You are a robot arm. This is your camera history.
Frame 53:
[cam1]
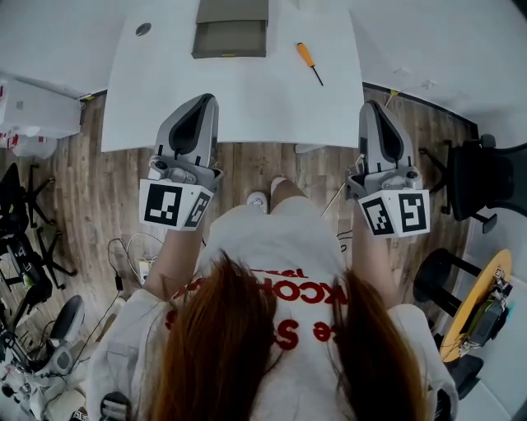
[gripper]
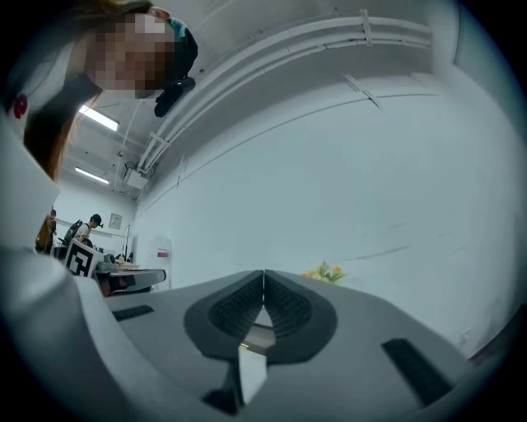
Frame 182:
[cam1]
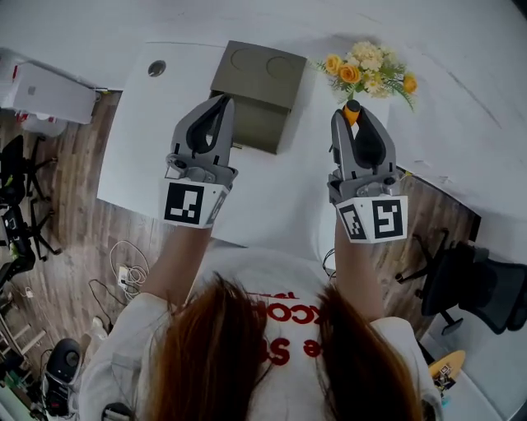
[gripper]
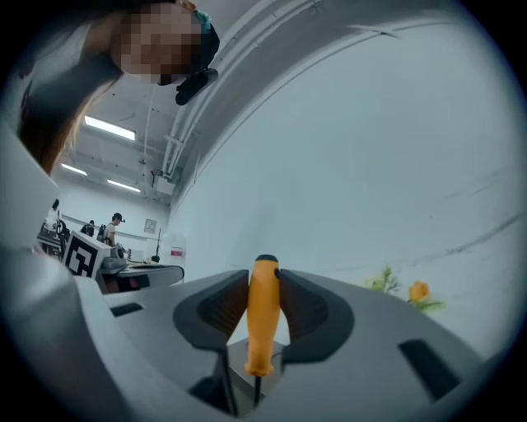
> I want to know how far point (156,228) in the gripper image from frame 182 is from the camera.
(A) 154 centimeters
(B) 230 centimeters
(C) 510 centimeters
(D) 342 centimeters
D
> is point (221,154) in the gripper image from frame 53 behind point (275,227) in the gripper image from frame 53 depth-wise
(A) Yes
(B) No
A
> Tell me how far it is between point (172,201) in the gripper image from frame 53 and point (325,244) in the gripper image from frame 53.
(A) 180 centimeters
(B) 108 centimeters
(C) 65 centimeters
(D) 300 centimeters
A
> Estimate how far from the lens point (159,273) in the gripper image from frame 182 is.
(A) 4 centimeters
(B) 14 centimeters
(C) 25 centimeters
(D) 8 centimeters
B
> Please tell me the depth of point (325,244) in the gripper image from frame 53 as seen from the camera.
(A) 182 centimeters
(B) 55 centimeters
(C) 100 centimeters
B
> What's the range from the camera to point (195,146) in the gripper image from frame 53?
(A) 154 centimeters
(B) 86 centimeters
A
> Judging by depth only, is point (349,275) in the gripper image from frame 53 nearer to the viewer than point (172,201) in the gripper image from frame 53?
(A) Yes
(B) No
A
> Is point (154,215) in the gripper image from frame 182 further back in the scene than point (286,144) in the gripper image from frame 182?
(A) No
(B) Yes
B
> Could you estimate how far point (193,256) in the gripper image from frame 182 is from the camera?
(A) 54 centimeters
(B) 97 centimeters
B
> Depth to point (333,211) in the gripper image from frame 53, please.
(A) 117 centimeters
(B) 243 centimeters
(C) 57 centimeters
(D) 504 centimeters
C
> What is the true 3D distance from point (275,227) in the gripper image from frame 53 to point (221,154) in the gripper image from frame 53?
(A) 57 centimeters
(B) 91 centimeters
B
